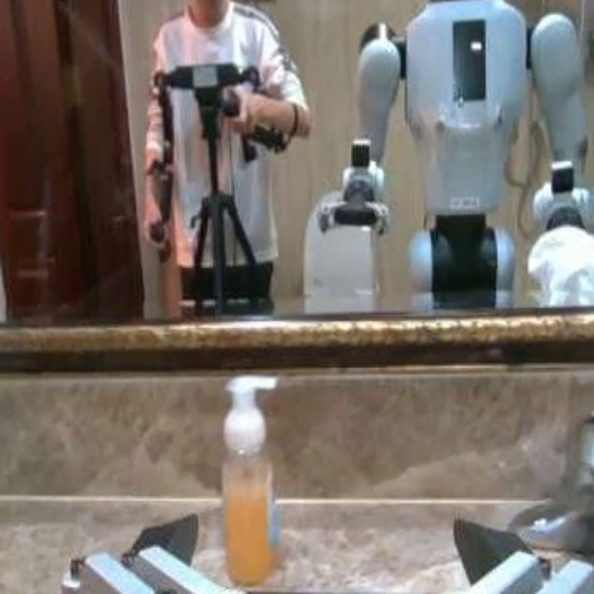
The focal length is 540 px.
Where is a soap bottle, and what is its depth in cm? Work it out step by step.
Position in the image: (250, 521)
Endpoints: (222, 481), (272, 481)
Size in pixels = 272 - 222 = 50 px
Real size ≈ 4.8 cm
Distance from the camera = focal length * real size / size in pixels = 540 * 4.8 / 50 = 51.8 cm
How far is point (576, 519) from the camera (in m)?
0.52
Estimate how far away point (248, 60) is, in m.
1.55
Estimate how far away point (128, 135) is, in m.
1.84
